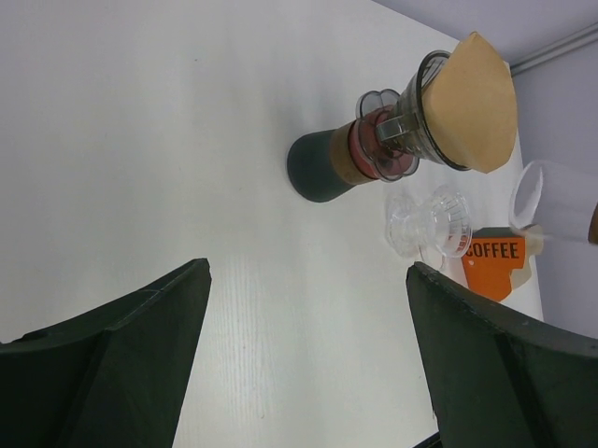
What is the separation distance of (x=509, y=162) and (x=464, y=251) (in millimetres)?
352

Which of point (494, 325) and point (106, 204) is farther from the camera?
point (106, 204)

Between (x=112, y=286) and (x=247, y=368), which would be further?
(x=247, y=368)

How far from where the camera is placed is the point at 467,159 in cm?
29.3

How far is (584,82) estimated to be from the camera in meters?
0.797

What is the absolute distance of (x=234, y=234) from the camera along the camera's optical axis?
407mm

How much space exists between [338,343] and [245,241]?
0.187 m

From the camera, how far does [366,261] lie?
1.712 ft

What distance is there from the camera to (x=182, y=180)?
380mm

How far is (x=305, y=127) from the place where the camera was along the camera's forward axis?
0.484 metres

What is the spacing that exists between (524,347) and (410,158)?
0.323 metres

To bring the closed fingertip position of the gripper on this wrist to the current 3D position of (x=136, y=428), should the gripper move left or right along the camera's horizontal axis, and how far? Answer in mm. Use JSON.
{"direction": "left", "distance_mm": 42}

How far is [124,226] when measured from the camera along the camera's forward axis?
34.3cm

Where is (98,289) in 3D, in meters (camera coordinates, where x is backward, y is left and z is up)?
(-0.324, 0.184, -0.058)

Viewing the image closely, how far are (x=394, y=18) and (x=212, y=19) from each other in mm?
355

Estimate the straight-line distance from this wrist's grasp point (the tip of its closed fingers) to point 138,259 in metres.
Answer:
0.253

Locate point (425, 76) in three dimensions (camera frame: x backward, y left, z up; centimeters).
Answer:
(-28.2, -9.5, 11.6)

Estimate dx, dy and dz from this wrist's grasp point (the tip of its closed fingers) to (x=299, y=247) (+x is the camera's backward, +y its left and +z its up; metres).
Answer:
(-0.307, 0.006, -0.010)

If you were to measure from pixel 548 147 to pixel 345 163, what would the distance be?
2.366ft

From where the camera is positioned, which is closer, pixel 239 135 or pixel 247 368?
pixel 247 368

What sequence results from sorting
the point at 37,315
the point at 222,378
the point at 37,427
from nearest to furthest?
the point at 37,427, the point at 37,315, the point at 222,378

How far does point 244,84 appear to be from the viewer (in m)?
0.436

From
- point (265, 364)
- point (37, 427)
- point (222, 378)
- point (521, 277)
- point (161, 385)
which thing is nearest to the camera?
point (37, 427)

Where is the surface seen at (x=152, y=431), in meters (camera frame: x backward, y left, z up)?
(-0.098, 0.041, -0.056)

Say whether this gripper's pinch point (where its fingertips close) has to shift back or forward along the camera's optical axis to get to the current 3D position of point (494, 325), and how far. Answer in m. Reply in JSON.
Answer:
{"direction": "back", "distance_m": 0.066}

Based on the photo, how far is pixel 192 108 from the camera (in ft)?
1.295

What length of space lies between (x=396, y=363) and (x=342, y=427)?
0.125 metres
